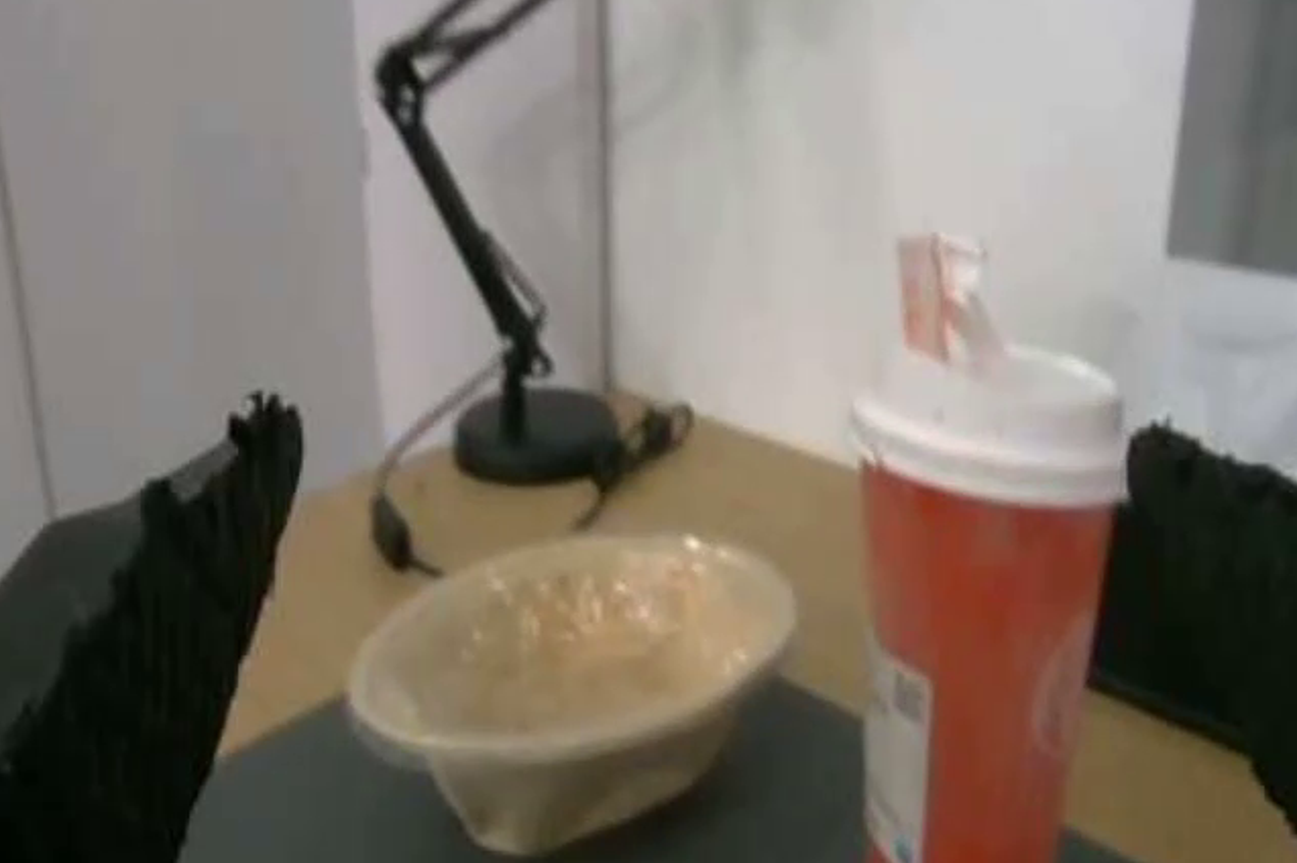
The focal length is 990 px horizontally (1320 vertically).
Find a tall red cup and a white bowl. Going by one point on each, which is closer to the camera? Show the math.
Tall red cup: pixel (992, 467), depth: about 26.8 cm
White bowl: pixel (565, 684), depth: about 48.6 cm
Comparison: 26.8 < 48.6
Closer to the camera: tall red cup
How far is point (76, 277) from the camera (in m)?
1.039
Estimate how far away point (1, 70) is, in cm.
95.7
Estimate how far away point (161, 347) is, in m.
1.113
